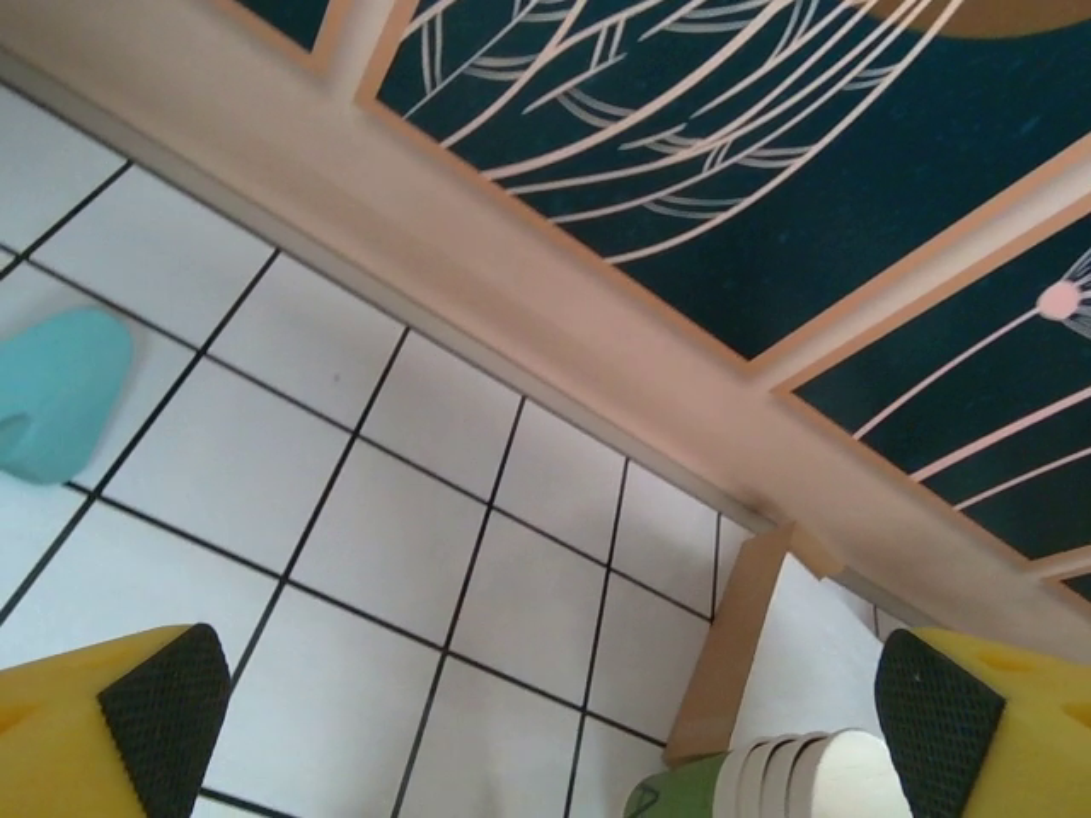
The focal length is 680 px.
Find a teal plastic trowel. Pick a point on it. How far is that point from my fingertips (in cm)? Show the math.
Where the fingertips would meet: pixel (552, 658), depth ≈ 9.4 cm
Teal plastic trowel: pixel (62, 367), depth ≈ 32.9 cm
Ahead = object depth - fingertip depth = 32.9 - 9.4 = 23.5 cm
Right of the fingertips ≈ -23.8 cm
Down from the fingertips ≈ -5.7 cm
Total distance = sqrt(ahead^2 + right^2 + down^2) = sqrt(23.5^2 + (-23.8)^2 + (-5.7)^2) = 33.9 cm
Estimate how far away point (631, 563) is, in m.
0.494
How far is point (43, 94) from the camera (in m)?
0.417
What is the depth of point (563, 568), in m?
0.458
